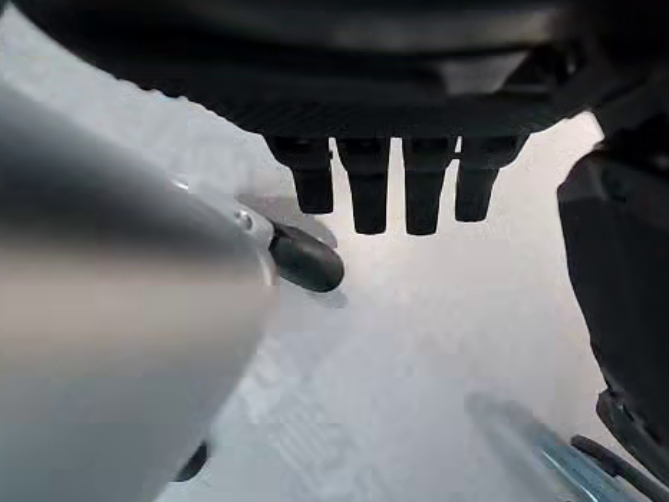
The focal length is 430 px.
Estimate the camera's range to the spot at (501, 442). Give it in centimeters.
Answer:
Approximately 58.2 cm
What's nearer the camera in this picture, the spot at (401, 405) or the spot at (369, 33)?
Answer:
The spot at (369, 33)
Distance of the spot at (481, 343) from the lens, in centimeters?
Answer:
Approximately 58.4 cm
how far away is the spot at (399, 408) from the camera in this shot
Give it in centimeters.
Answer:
Approximately 59.9 cm
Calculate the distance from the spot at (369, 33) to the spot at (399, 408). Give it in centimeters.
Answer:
Approximately 60.7 cm
